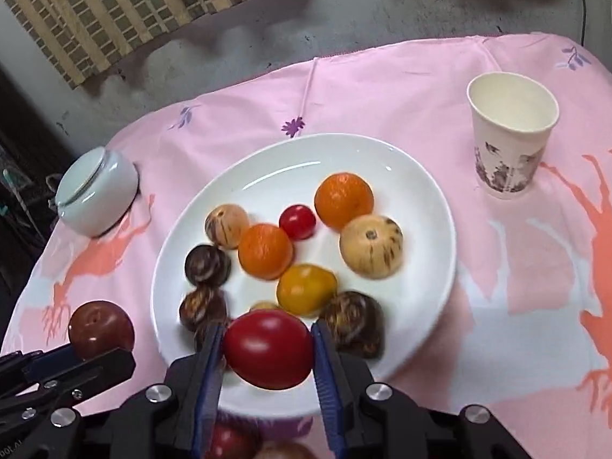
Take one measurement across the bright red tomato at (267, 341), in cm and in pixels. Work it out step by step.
Actual span ≈ 2.9 cm
Endpoints: (267, 308), (267, 389)
Apparent span = 389 − 308 = 81 px
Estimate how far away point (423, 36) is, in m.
0.714
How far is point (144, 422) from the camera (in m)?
0.064
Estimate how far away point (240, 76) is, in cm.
95.4
